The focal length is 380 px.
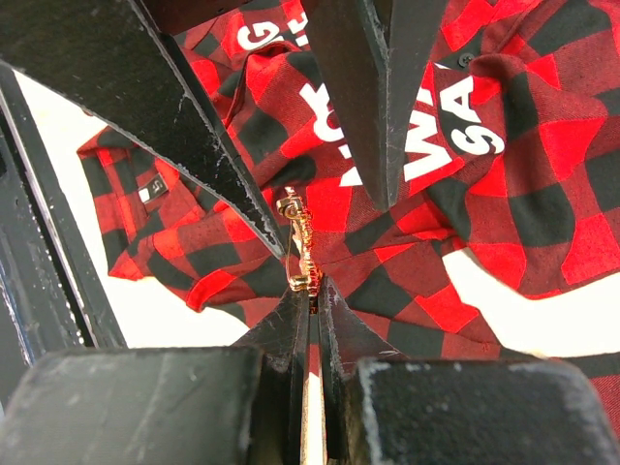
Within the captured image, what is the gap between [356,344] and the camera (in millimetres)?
81

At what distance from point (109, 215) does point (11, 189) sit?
145 mm

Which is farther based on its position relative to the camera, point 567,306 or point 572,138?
point 567,306

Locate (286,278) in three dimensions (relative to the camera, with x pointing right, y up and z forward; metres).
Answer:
(-0.025, -0.032, 0.304)

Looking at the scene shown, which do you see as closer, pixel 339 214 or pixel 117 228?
pixel 339 214

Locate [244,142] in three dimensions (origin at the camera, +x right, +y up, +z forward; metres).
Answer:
(-0.055, 0.073, 0.289)

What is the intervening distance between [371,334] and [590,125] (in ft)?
0.75

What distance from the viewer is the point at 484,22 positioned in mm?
278

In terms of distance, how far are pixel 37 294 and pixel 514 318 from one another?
1.439 feet

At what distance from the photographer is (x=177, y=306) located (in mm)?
341

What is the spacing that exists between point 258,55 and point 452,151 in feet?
0.48

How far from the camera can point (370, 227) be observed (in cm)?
25.7

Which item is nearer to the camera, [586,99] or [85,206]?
[586,99]

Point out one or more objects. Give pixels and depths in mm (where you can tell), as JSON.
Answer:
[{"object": "brooch", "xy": [298, 247]}, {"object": "shirt", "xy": [542, 145], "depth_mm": 237}]

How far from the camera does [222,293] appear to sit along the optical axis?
311 mm

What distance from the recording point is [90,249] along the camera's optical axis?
1.229 ft

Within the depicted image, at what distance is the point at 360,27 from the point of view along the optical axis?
8.1 cm

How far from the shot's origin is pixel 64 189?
15.42 inches
